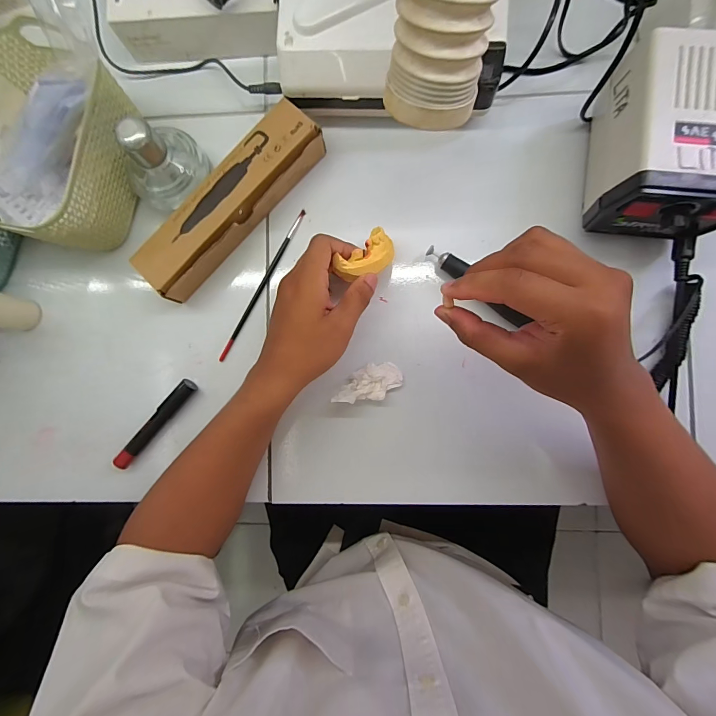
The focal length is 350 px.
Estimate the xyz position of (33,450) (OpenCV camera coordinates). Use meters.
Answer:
(-0.342, 0.097, 0.372)

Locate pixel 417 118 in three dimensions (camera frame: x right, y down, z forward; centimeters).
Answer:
(4.0, -15.9, 23.3)

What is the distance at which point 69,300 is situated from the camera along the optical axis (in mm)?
372

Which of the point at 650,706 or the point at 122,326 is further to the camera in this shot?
the point at 122,326

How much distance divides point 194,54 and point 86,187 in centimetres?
19.3

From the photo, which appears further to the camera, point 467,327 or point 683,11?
point 683,11

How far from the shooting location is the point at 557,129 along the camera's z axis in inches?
13.49

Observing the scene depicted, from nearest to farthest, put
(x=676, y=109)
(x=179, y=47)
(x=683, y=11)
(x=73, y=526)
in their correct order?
(x=676, y=109)
(x=683, y=11)
(x=179, y=47)
(x=73, y=526)

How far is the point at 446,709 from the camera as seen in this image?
0.250 m

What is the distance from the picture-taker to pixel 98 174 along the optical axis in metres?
0.313

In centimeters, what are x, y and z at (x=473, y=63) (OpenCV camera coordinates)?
(7.1, -18.3, 21.8)

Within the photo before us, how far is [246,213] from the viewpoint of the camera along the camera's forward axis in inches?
13.05

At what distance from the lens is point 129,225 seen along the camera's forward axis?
1.184 feet

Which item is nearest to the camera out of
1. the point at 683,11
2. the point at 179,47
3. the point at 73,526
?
the point at 683,11

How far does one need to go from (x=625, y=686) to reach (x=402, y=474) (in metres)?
0.207

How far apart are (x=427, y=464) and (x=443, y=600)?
12.9 centimetres

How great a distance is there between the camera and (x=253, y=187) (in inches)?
12.81

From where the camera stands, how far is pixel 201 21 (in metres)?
0.338

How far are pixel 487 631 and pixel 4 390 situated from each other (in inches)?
20.98

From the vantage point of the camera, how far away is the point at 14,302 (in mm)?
342

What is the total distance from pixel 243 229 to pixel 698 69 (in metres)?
0.379

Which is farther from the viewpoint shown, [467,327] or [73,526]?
[73,526]

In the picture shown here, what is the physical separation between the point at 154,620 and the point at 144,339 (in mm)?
246
